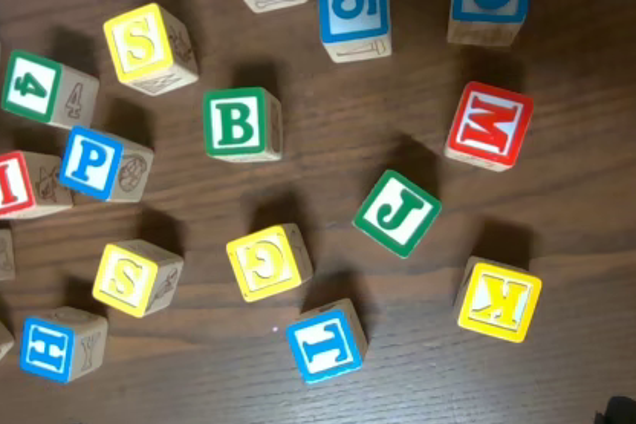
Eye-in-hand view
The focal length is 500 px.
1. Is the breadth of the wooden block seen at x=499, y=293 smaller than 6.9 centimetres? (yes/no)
yes
